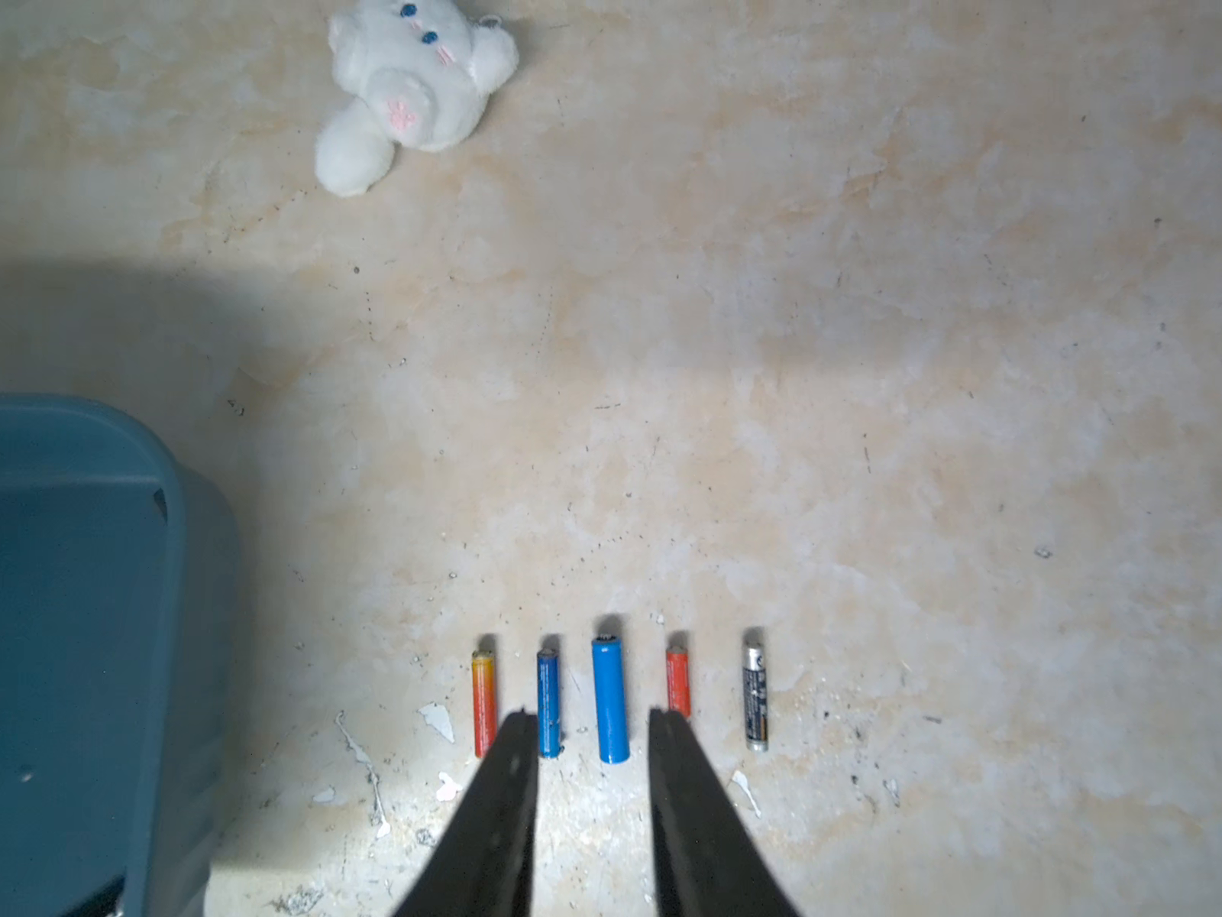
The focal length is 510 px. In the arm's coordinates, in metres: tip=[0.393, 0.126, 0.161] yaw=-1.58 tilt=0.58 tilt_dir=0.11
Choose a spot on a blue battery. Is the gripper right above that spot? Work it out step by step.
Blue battery: at (609, 644)
Where the gripper would land: (595, 604)
Offset right in the image ≈ 0.006 m
Offset up in the image ≈ -0.014 m
Image right, in the arm's axes = (cos(yaw), sin(yaw)) = (cos(-1.58), sin(-1.58)) = (-0.009, -1.000)
Image up, in the arm's axes = (-sin(yaw), cos(yaw)) = (1.000, -0.009)
Move = offset right × image right + offset up × image up = 0.006 × (-0.009, -1.000) + (-0.014) × (1.000, -0.009) = (-0.014, -0.006) m
Goal = tip + move = (0.393, 0.126) + (-0.014, -0.006) = (0.379, 0.120) m
Length of the move = √((-0.014)² + (-0.006)²) = 0.015 m
Lined up (within 0.02 m)? 0.015 < 0.02, so yes
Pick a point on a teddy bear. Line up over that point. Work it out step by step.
Teddy bear: at (420, 62)
Where the gripper would land: (595, 604)
Offset right in the image ≈ -0.080 m
Offset up in the image ≈ 0.230 m
Image right, in the arm's axes = (cos(yaw), sin(yaw)) = (cos(-1.58), sin(-1.58)) = (-0.009, -1.000)
Image up, in the arm's axes = (-sin(yaw), cos(yaw)) = (1.000, -0.009)
Move = offset right × image right + offset up × image up = -0.080 × (-0.009, -1.000) + 0.230 × (1.000, -0.009) = (0.231, 0.078) m
Goal = tip + move = (0.393, 0.126) + (0.231, 0.078) = (0.624, 0.204) m
Length of the move = √(0.231² + 0.078²) = 0.244 m
Lined up to begin with (within 0.02 m)? 0.244 ≥ 0.02, so no
